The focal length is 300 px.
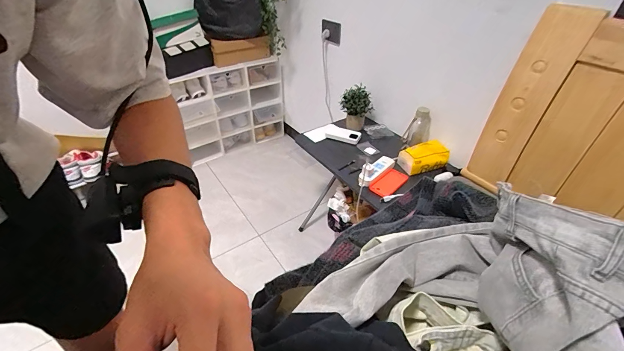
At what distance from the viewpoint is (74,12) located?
0.234 m

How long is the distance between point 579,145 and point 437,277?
22.77 inches

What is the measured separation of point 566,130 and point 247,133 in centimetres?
172.7

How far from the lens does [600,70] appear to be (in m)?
0.670

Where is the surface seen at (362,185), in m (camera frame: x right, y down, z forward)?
(0.174, 0.036, 1.040)

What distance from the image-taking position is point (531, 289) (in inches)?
12.98

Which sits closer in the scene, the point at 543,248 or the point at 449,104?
the point at 543,248

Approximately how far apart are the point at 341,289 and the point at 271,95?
179.6 centimetres

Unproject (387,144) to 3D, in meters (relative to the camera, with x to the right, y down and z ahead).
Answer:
(0.306, -0.123, 1.215)

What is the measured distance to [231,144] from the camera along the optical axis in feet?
6.806

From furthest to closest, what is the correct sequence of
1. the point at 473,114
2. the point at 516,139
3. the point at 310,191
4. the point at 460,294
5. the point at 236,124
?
the point at 236,124
the point at 310,191
the point at 473,114
the point at 516,139
the point at 460,294

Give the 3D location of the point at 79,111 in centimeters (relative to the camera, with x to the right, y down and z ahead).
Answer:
(-25.7, -7.1, 33.3)

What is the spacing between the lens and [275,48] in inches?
69.11

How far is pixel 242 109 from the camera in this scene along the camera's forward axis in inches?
77.22

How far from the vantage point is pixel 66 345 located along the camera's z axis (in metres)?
0.571

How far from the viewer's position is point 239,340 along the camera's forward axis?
184mm

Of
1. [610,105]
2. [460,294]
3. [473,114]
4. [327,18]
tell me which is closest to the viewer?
[460,294]

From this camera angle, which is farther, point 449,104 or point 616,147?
point 449,104

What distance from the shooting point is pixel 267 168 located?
202.0 cm

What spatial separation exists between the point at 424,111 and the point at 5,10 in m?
1.136

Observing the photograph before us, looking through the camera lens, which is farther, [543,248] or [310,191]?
[310,191]

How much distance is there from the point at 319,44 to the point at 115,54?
1.441 metres
